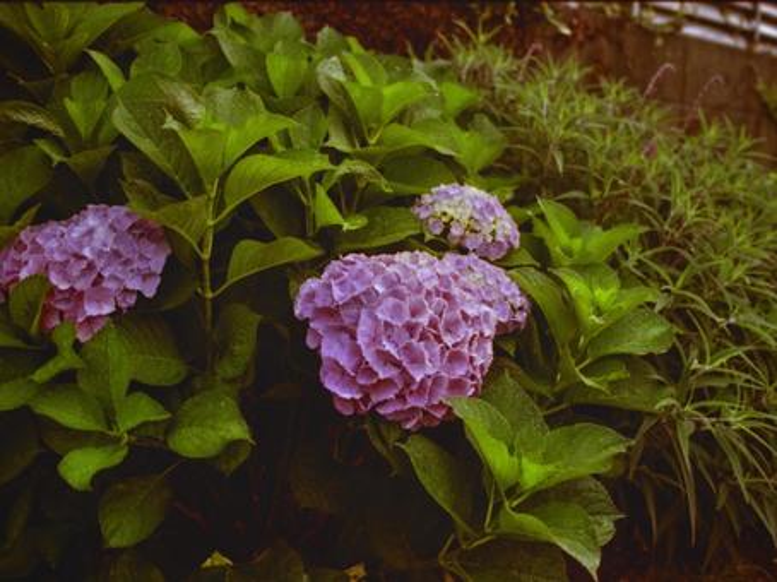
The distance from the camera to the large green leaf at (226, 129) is 114 cm.
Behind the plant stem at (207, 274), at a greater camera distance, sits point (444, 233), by 18 cm.
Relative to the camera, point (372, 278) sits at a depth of 115 cm.
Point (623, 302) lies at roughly 128 cm from the camera.
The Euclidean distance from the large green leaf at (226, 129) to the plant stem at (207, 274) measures 13 cm.
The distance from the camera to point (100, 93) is 129 cm.
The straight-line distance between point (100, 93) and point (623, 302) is 53 cm.
